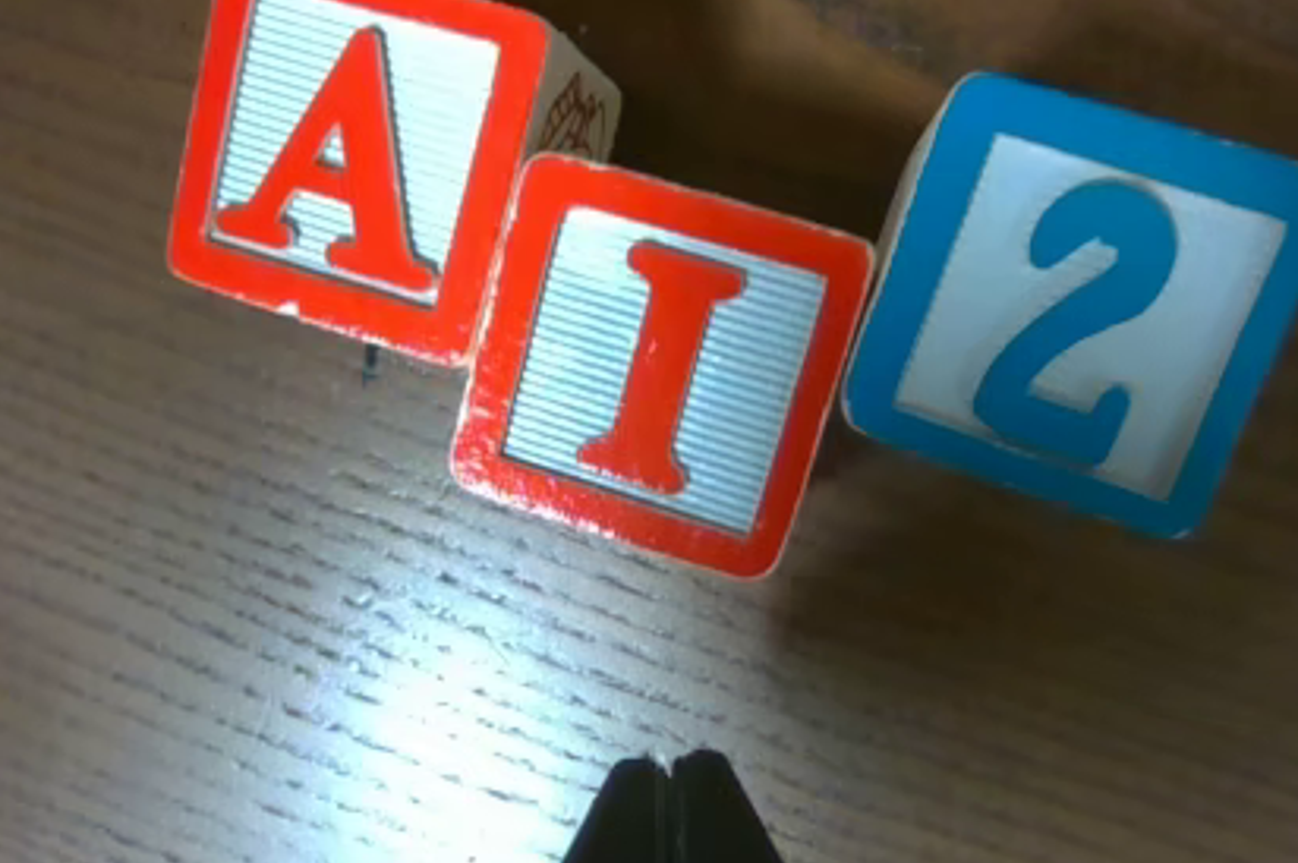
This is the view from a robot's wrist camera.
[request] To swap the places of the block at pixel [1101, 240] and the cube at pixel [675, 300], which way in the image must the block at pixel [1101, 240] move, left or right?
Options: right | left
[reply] left
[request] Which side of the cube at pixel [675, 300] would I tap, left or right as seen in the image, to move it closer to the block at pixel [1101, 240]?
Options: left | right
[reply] left
